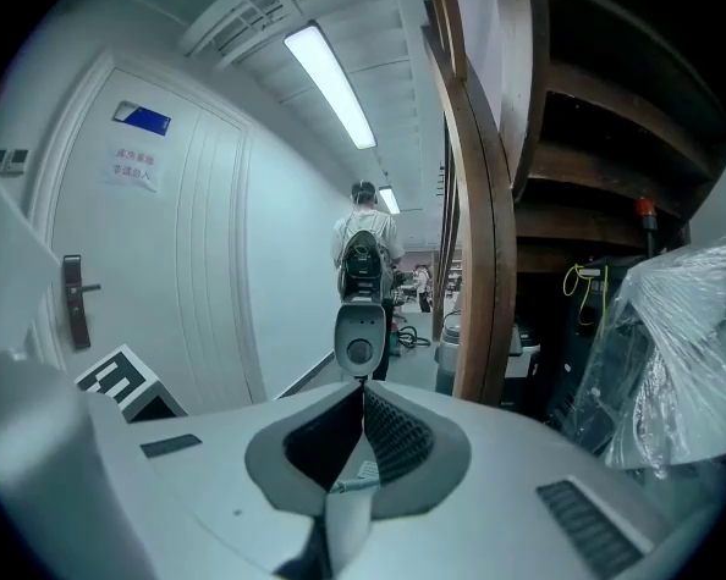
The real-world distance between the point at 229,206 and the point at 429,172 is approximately 120.5 inches.
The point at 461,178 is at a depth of 25.1 inches.
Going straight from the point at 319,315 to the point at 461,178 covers 78.5 inches.
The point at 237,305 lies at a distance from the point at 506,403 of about 74.4 inches.
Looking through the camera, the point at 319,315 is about 87.4 inches away.
